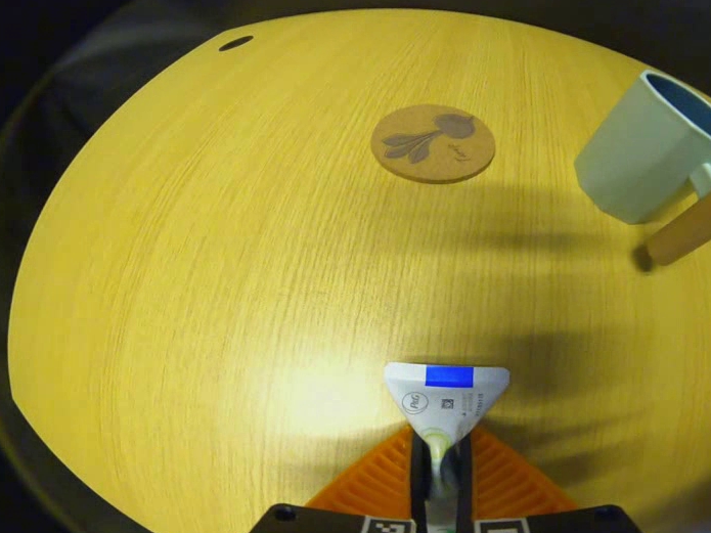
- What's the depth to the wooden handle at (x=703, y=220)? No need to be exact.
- Around 9 centimeters.
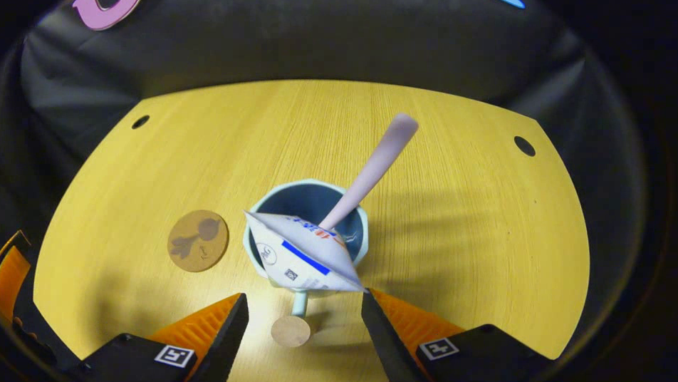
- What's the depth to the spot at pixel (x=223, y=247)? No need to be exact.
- Around 21 centimeters.
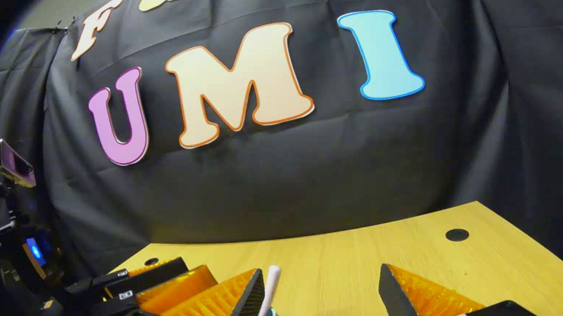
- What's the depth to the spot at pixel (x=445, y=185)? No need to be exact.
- Around 50 centimeters.
